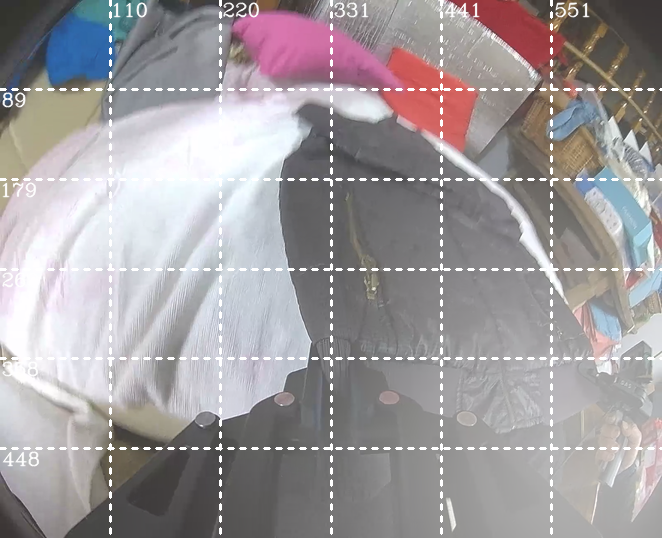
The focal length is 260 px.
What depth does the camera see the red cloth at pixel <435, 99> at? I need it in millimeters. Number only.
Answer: 745
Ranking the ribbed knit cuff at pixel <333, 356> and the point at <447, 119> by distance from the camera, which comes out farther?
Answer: point at <447, 119>
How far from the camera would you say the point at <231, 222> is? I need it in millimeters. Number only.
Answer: 245
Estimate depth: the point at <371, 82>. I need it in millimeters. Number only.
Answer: 502
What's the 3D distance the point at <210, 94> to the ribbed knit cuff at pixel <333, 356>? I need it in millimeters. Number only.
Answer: 587
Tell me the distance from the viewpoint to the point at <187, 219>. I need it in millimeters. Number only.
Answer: 232
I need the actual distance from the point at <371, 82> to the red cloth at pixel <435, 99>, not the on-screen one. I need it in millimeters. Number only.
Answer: 438
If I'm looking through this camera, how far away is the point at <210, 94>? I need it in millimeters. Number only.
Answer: 392
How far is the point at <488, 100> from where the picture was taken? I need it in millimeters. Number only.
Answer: 767
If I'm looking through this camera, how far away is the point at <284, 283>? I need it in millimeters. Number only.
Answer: 238
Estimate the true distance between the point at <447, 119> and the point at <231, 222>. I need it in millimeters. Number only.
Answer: 974
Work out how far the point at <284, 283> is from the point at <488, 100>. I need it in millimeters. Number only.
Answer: 1259
